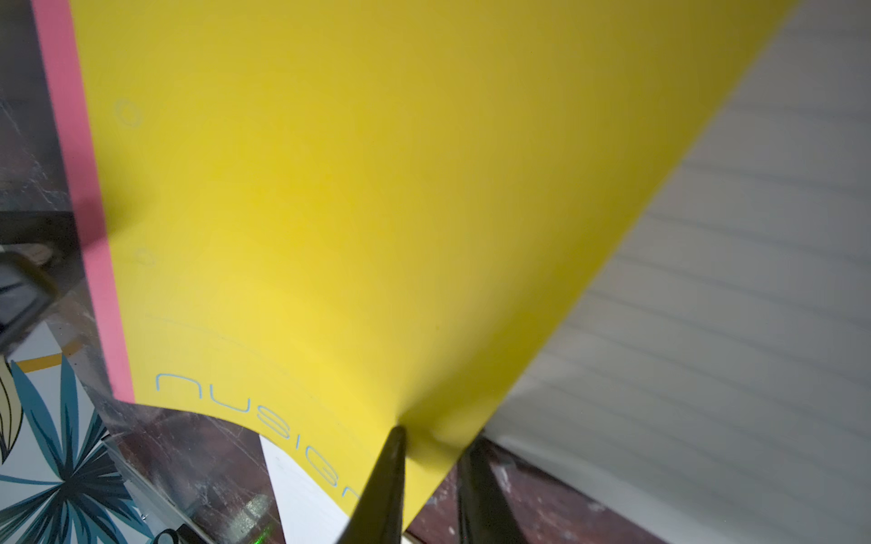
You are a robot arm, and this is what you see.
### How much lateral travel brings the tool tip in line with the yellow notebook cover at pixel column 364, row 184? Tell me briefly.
It comes to 1.4 cm to the left.

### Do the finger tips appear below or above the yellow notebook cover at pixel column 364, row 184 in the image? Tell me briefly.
The finger tips appear below the yellow notebook cover at pixel column 364, row 184 in the image.

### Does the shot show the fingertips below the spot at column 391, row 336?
Yes.

